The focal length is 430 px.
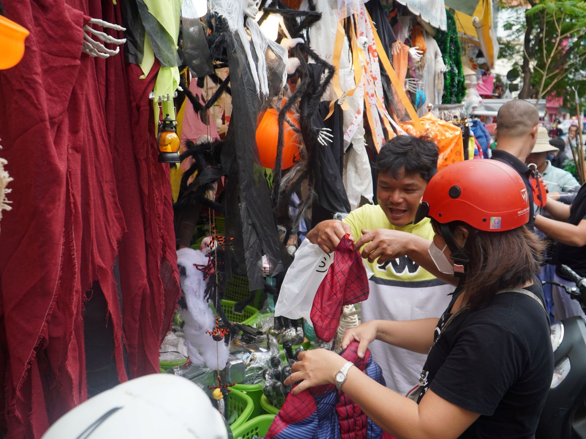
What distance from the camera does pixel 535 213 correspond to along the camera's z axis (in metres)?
3.13

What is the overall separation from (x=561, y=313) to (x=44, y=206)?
13.2 feet

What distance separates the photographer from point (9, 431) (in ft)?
3.89

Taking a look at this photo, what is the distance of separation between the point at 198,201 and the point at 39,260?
119cm

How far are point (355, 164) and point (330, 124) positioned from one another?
36 cm

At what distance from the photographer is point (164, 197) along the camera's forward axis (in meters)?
1.69

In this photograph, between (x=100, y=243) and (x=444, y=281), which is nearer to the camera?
(x=100, y=243)

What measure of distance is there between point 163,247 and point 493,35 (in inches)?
237

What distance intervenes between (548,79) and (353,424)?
45.0 ft

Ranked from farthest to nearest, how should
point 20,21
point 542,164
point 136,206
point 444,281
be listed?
point 542,164, point 444,281, point 136,206, point 20,21

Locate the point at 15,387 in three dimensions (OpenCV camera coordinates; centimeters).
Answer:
(-72, 44, 112)

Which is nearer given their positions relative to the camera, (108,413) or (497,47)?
(108,413)

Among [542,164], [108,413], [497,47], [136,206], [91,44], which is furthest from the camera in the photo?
[497,47]

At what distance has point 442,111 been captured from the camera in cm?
474

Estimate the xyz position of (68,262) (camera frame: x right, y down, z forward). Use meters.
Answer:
(-0.63, 0.12, 1.21)

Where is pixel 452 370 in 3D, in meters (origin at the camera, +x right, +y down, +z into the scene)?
(0.45, 0.43, 1.23)

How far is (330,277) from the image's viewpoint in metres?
1.93

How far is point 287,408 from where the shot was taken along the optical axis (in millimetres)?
1668

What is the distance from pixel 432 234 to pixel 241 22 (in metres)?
1.38

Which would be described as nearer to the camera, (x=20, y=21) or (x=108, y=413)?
(x=108, y=413)

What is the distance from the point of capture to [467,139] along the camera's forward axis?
4724 mm

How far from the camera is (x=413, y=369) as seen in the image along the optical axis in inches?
83.9

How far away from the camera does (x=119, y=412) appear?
2.30ft
